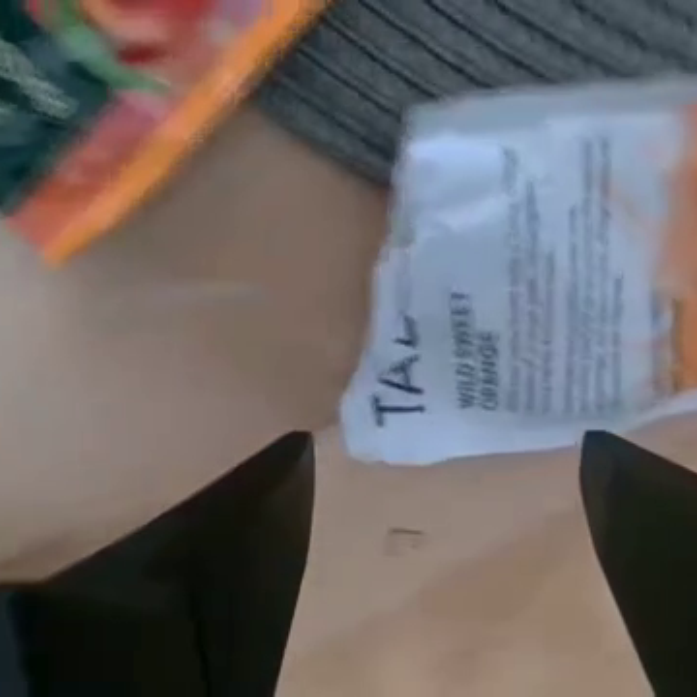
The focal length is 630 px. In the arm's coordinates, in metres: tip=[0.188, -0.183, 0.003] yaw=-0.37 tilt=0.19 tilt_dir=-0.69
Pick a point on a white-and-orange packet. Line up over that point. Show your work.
White-and-orange packet: pixel (574, 262)
Where the gripper would land: (439, 437)
Offset right in the picture ≈ 0.021 m
Offset up in the picture ≈ 0.034 m
Picture right, in the arm's axes = (cos(yaw), sin(yaw)) = (cos(-0.37), sin(-0.37)) = (0.932, -0.362)
Picture up, in the arm's axes = (-sin(yaw), cos(yaw)) = (0.362, 0.932)
Move = offset right · picture right + offset up · picture up = 0.021 · (0.932, -0.362) + 0.034 · (0.362, 0.932) = (0.032, 0.024) m
Goal = tip + move = (0.188, -0.183) + (0.032, 0.024) = (0.220, -0.159) m
Distance to move = √(0.032² + 0.024²) = 0.040 m
Lined up before the move (within 0.02 m)? 0.040 ≥ 0.02, so no
